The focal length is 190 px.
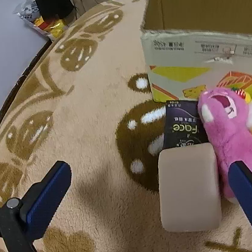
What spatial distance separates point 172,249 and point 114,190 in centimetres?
9.3

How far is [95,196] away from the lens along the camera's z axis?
0.676 feet

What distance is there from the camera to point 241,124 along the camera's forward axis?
5.76 inches

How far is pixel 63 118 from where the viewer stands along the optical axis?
0.27 m

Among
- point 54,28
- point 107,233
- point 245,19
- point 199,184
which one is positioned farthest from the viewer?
point 54,28

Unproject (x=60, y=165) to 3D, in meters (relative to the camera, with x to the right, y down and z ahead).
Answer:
(-0.037, 0.023, 0.101)

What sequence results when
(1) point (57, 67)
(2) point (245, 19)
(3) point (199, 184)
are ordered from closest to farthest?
(3) point (199, 184) → (2) point (245, 19) → (1) point (57, 67)

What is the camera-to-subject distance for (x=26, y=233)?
5.9 centimetres

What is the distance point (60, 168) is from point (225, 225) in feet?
0.56

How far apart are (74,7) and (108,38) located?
786mm

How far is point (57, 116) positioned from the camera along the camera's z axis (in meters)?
0.28

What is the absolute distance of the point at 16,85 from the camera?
1.00 metres

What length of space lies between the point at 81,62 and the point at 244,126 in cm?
29.5

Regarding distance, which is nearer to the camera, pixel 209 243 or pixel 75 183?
pixel 209 243

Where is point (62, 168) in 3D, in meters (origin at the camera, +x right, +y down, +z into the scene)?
(-0.036, 0.024, 0.100)

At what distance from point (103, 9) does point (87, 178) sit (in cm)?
44.3

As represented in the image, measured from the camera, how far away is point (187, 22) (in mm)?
251

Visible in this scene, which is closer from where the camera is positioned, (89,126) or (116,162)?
(116,162)

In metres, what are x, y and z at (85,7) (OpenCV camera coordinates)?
(-0.263, -0.690, 0.926)

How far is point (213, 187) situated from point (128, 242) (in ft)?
0.36

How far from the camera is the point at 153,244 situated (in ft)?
0.55

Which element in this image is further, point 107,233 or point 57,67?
point 57,67

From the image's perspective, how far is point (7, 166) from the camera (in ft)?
0.88
